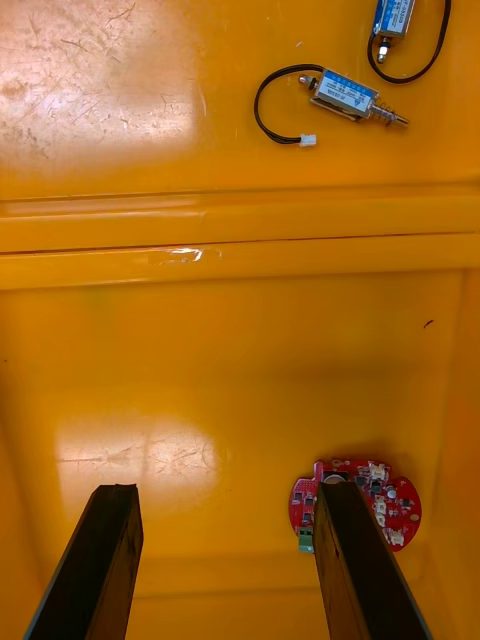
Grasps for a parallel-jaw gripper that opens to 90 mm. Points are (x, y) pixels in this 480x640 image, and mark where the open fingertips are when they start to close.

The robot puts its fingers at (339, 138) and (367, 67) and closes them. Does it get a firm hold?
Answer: Yes

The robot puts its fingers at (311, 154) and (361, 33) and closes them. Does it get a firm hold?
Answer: No

